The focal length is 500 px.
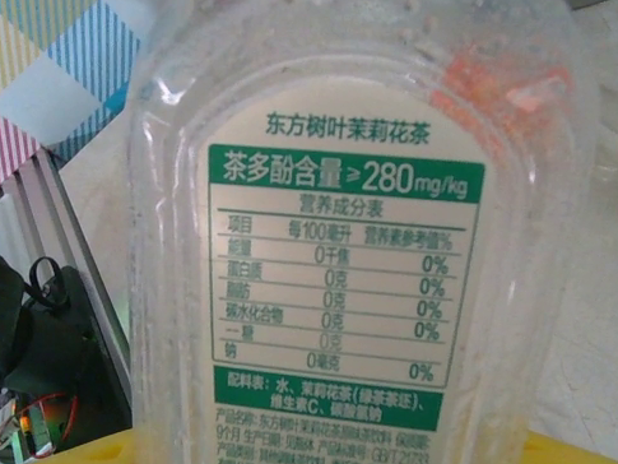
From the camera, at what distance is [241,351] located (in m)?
0.06

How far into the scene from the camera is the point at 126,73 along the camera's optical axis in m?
0.62

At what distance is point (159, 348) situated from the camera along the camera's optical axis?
67 millimetres

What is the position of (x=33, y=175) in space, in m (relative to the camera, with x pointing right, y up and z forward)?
(-0.328, 0.067, 0.595)

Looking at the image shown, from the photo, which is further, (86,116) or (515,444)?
(86,116)

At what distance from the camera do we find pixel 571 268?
28.5cm

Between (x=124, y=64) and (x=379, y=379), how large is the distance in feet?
2.08

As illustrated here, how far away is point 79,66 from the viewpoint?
58.5 cm

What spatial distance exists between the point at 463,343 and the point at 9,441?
1.522 ft

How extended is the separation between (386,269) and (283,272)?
0.01 m

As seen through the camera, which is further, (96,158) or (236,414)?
(96,158)

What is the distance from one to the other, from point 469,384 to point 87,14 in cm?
61.6

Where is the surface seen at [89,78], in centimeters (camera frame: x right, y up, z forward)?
(-26.0, 18.1, 59.9)

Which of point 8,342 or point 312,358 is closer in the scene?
point 312,358

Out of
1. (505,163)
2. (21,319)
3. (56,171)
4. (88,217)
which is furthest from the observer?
(56,171)

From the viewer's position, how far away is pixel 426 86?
0.06 m

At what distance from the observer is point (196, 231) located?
0.06 m

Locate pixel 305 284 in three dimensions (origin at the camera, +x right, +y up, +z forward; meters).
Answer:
(0.000, -0.007, 0.061)

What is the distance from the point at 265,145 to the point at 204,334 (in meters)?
0.03

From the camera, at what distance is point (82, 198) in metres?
0.53

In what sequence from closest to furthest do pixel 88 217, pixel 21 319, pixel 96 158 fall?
pixel 21 319 < pixel 88 217 < pixel 96 158

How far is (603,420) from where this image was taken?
9.61 inches
